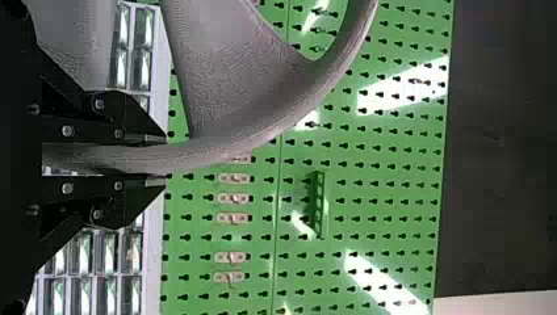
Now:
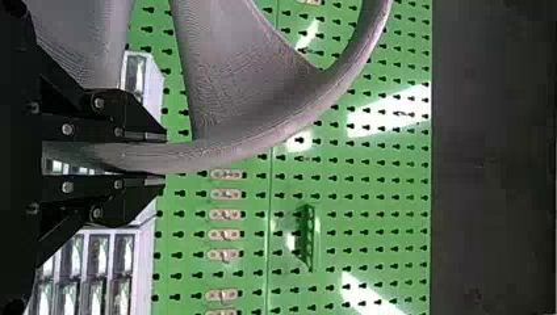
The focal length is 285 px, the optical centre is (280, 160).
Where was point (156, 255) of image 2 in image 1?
[166, 216]
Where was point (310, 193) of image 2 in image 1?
[320, 160]
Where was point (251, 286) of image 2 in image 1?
[259, 250]
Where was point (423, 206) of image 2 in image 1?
[435, 177]
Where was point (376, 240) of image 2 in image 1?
[385, 210]
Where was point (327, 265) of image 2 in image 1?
[335, 232]
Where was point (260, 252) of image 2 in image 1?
[269, 217]
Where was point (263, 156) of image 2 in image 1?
hidden
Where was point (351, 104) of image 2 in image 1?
[365, 70]
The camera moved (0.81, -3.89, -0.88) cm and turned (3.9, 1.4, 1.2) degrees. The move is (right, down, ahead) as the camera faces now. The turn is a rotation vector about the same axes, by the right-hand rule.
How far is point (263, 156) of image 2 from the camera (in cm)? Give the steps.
In image 1: hidden, so can't triangulate
Estimated depth: about 72.2 cm
